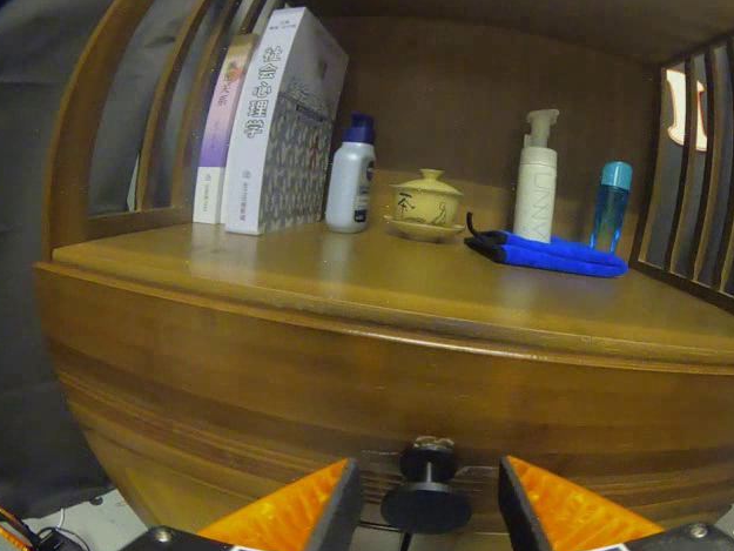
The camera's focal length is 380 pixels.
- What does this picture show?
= It shows a wooden cabinet with books, bottles, a lidded tea bowl and a blue cloth on its shelf, with a gripper's orange-padded jaws near a dark knob below.
- Is it the case that the folded blue cloth at column 546, row 255 is closer to the camera than the lidded tea bowl at column 425, row 205? True or false?
= true
- Can you tell how much farther the camera is from the pump bottle at column 537, row 177 than from the point at column 271, row 129? Use m. Leave out the unit.
= 0.082
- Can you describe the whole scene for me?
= A brown wooden cabinet with slatted sides holds two upright books, a few bottles, a yellowish lidded tea bowl on a saucer and a folded blue cloth. Below the shelf is a wooden front with a dark round knob, and two gripper jaws with orange pads reach in on either side of it. Dark grey fabric hangs to the left of the cabinet, and some cables lie on the floor in the lower left corner.
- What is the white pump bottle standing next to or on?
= The white pump bottle is by the folded blue cloth on the wooden shelf.
